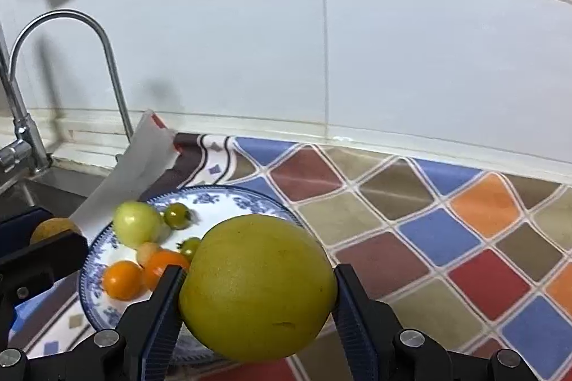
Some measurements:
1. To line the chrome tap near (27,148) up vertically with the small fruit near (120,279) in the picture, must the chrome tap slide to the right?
Yes.
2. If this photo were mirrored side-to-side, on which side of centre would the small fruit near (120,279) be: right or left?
Right.
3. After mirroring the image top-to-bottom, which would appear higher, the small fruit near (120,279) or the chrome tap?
The small fruit.
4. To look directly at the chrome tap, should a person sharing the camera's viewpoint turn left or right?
Left.
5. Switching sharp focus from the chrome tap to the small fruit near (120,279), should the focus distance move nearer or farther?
Nearer.
